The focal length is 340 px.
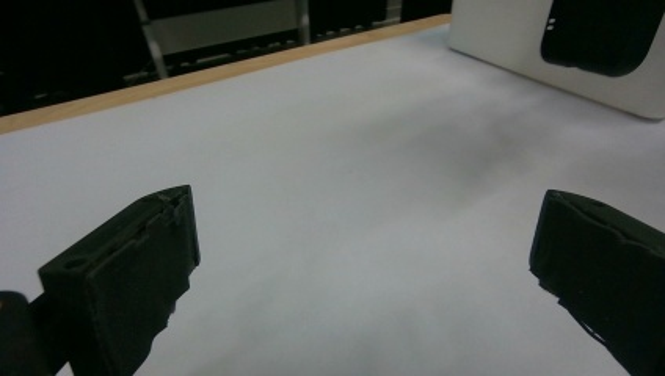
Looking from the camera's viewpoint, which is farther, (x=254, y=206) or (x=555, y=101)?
(x=555, y=101)

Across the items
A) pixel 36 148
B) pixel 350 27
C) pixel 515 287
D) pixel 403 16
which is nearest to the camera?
pixel 515 287

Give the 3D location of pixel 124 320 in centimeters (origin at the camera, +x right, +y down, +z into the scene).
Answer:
(-3.9, 2.5, 6.3)

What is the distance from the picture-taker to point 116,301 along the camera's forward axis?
6.1 cm

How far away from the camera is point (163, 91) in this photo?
426mm

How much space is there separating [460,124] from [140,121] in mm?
309

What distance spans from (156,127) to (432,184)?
0.26 m

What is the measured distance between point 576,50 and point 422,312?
174 mm

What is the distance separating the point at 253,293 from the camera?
187mm

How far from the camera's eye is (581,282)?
0.07 meters

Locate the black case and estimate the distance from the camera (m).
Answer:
[599,36], 0.181 m

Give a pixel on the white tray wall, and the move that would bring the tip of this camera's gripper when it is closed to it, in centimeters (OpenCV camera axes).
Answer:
(508, 47), offset (19.8, -16.8, 28.8)

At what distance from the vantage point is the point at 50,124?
330 millimetres

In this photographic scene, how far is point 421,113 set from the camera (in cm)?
33.7

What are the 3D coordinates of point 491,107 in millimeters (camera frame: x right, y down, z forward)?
(163, -83, 347)

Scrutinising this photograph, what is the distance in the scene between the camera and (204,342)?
16.7cm

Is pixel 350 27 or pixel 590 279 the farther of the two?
pixel 350 27

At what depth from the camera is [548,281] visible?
8.4 cm

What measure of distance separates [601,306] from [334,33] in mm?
2660
